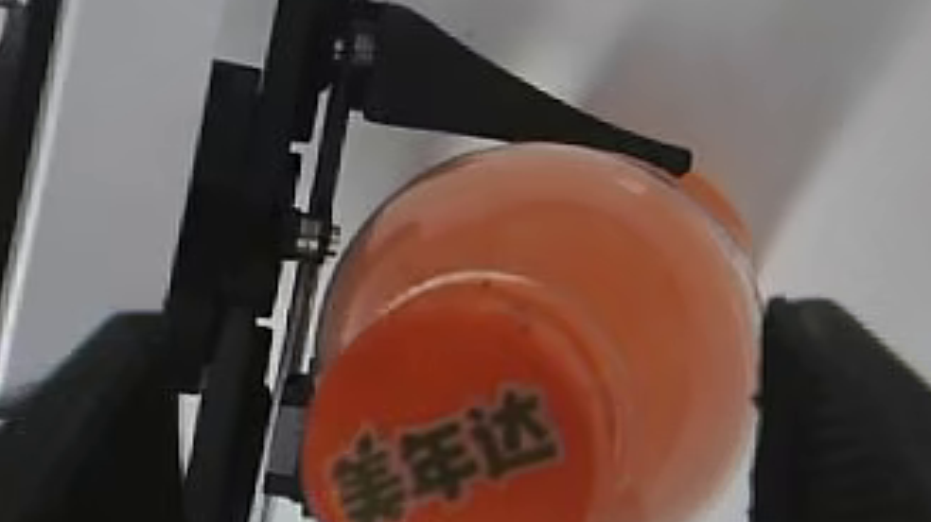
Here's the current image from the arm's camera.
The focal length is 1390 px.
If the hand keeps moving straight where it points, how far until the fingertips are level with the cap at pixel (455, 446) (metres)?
Approximately 0.006 m.
